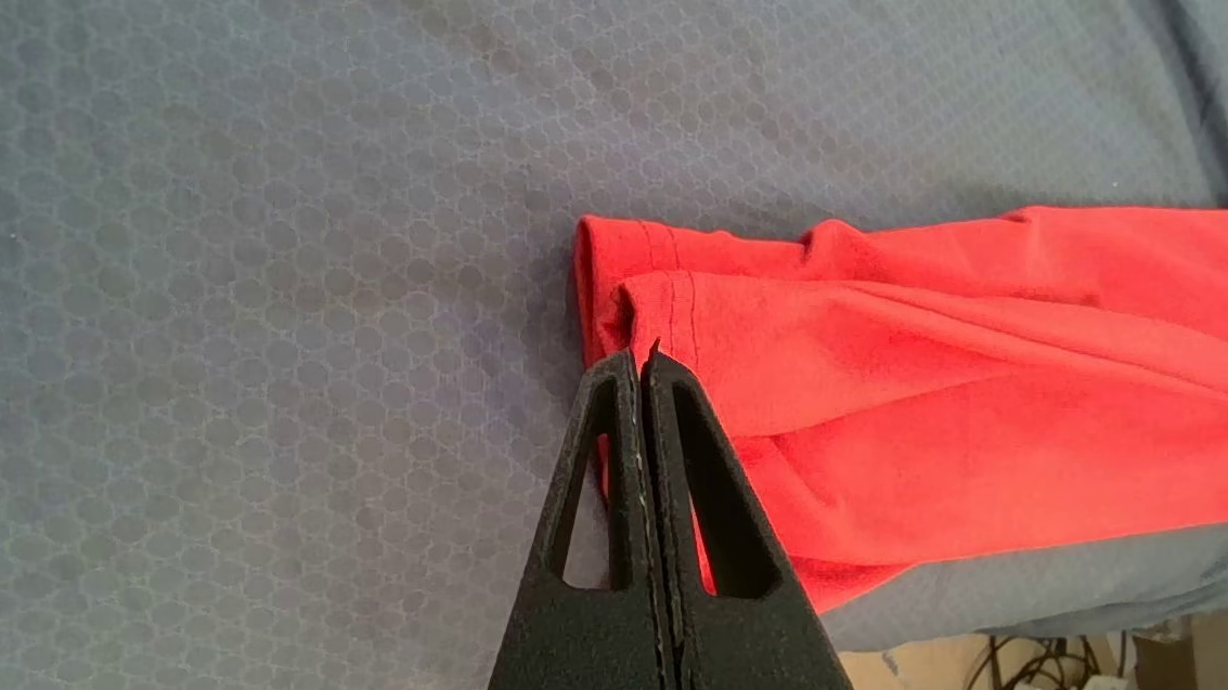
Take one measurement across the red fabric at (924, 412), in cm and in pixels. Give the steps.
Actual size ≈ 11.9 cm
Opposite edges: (921, 227), (928, 560)
Size in pixels = sqrt((928 - 921)^2 + (560 - 227)^2) = 333 px
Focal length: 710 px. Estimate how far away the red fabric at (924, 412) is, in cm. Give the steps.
Depth = focal length * actual size / size in pixels = 710 * 11.9 / 333 = 25.4 cm
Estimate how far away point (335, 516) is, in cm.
17.8
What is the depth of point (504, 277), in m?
0.19
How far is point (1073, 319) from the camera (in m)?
0.24
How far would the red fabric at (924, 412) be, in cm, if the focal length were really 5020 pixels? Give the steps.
Depth = focal length * actual size / size in pixels = 5020 * 11.9 / 333 = 179.4 cm
